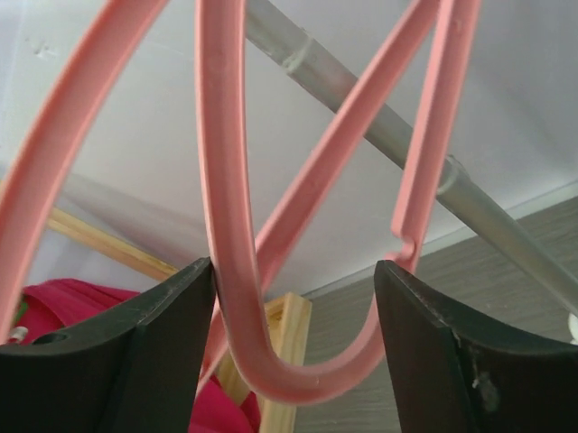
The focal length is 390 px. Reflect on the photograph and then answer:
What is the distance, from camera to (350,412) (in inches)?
21.17

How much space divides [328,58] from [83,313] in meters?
0.610

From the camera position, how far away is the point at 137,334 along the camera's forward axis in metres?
0.081

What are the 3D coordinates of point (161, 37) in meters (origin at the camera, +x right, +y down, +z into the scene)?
(-0.139, -0.195, 0.429)

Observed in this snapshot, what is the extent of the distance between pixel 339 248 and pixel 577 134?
367 mm

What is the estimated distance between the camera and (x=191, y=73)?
1.495ft

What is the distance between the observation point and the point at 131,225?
736 mm

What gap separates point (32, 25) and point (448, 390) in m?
0.557

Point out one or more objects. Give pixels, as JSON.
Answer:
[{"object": "pink hanger", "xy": [226, 225]}]

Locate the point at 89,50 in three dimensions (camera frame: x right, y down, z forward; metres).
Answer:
(-0.064, -0.053, 0.127)

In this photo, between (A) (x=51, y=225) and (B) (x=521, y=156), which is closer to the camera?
(B) (x=521, y=156)

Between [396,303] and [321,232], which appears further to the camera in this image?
[321,232]

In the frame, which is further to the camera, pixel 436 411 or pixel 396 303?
pixel 396 303

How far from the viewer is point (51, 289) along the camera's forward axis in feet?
2.113

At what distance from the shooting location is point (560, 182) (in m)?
0.454

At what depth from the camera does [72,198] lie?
708 millimetres

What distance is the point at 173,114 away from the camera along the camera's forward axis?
0.508 m

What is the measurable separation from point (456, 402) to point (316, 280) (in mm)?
687
